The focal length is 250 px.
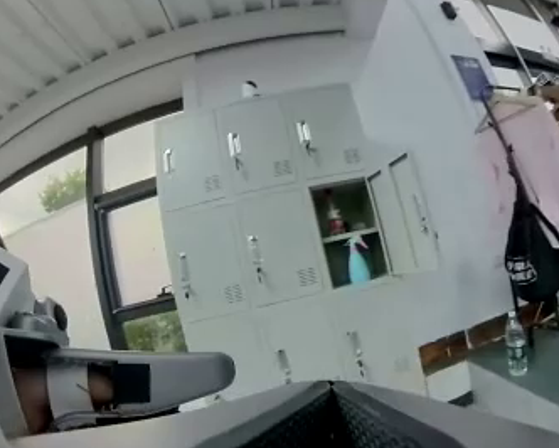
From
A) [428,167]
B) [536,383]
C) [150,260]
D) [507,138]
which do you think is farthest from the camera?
[150,260]

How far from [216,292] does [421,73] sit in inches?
76.05

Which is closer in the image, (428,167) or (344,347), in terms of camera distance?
(344,347)

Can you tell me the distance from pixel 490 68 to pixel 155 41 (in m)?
2.476

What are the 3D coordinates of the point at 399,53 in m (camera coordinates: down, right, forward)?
(-1.293, 0.821, 1.576)

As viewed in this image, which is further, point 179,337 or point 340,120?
point 179,337

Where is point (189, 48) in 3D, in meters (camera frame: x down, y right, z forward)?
(-1.099, -0.600, 1.469)

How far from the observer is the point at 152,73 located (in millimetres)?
1506

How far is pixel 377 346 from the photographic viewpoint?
876 millimetres

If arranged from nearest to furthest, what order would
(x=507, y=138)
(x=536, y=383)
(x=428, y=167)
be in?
1. (x=536, y=383)
2. (x=507, y=138)
3. (x=428, y=167)

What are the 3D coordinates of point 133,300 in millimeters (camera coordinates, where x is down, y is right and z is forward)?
(480, -979, 1593)

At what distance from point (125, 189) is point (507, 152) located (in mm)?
2257

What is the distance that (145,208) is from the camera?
5.450ft

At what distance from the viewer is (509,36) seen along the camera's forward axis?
69.88 inches

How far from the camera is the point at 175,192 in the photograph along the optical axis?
105.6 cm

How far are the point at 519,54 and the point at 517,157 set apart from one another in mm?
2039

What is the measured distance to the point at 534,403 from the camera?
562 millimetres

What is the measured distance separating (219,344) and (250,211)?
1.740ft

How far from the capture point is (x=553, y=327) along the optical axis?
0.914 meters

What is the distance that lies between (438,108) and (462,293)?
50.05 inches

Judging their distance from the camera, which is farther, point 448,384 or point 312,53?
point 312,53

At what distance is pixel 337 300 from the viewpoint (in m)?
0.923

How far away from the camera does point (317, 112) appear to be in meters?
1.063
